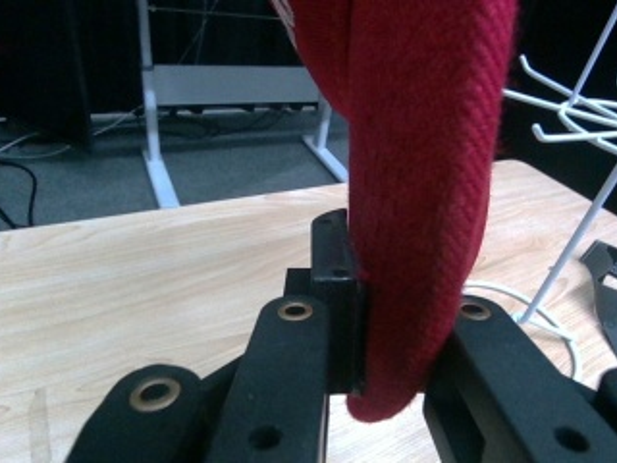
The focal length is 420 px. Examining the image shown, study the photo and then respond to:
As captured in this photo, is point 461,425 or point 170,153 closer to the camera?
point 461,425

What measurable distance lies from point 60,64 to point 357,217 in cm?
158.5

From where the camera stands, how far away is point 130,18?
1.73 meters

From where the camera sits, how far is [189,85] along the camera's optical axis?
1610mm

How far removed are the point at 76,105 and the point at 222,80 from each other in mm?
531

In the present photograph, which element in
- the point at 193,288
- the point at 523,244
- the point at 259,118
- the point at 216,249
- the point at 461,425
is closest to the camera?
the point at 461,425

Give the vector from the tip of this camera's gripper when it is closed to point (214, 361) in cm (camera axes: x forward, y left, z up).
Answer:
(20.1, 8.2, -9.0)

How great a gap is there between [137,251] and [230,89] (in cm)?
142.4

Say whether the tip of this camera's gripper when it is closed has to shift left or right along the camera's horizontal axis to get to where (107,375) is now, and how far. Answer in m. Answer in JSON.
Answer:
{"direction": "left", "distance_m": 0.153}

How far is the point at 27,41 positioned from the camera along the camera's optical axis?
1370mm

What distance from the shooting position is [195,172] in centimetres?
172.5

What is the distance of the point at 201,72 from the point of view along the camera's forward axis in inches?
62.97

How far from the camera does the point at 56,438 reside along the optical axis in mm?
256

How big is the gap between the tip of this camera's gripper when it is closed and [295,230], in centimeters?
35.1

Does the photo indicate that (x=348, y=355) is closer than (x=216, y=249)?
Yes

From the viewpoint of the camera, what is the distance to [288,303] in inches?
3.07

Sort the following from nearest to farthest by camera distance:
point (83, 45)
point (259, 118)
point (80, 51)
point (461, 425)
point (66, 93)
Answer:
point (461, 425) < point (80, 51) < point (66, 93) < point (83, 45) < point (259, 118)

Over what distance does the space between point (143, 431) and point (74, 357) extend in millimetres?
297

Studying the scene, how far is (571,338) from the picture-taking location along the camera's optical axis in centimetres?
37.1

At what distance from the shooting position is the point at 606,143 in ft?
0.73

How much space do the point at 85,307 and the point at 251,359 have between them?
12.85 inches

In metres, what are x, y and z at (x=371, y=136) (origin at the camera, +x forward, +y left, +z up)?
(0.068, -0.010, 0.015)

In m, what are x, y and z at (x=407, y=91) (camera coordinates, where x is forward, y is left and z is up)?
(0.060, -0.014, 0.020)

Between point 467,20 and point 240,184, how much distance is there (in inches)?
66.00

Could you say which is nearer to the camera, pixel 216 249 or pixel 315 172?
pixel 216 249

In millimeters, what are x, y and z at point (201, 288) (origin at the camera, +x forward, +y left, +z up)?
(373, 94, -50)

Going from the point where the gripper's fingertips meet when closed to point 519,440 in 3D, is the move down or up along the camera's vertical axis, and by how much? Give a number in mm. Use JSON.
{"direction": "down", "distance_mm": 18}
